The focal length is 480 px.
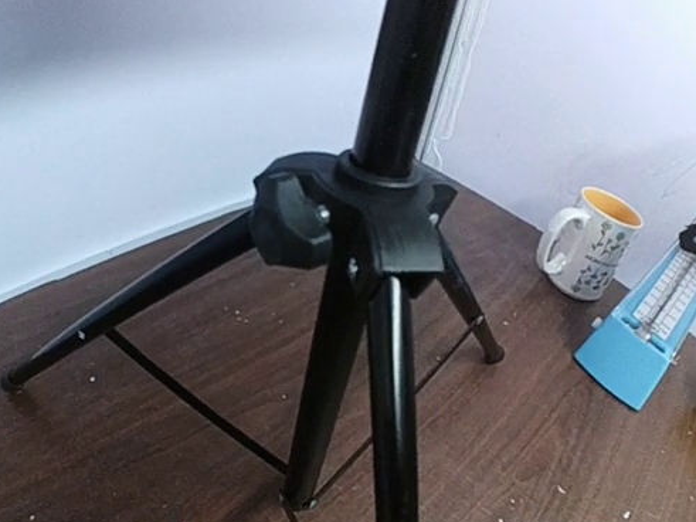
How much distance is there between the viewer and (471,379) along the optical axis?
0.410m

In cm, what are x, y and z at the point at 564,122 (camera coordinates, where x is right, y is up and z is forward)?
(33.0, 21.7, 66.4)

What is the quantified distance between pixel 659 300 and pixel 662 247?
259 millimetres

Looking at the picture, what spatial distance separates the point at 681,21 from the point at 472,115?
1.239 ft

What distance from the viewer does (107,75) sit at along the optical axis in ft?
1.243

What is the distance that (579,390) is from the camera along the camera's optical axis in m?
0.423

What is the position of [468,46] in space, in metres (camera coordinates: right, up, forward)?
(0.198, 0.359, 0.726)

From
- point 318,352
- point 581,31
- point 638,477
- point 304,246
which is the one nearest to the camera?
point 304,246

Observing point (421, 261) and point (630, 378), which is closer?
point (421, 261)

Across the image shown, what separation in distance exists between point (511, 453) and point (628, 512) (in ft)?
0.400

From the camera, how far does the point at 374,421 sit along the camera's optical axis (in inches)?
5.11

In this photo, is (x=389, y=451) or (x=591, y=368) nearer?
(x=389, y=451)

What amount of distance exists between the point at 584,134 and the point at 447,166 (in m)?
0.262

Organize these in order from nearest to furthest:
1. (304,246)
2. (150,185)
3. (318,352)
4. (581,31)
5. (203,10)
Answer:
(304,246), (318,352), (203,10), (150,185), (581,31)

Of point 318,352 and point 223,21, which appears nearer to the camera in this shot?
point 318,352

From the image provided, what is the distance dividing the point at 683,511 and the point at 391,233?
1.376ft

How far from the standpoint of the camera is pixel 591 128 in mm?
638

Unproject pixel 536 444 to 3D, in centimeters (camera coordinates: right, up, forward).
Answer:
(16.0, -15.2, 36.1)

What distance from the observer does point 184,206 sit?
1.727 feet

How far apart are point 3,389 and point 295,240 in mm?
323

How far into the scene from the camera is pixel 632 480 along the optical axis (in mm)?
342

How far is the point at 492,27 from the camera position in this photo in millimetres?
686

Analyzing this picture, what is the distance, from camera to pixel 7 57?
0.299 meters
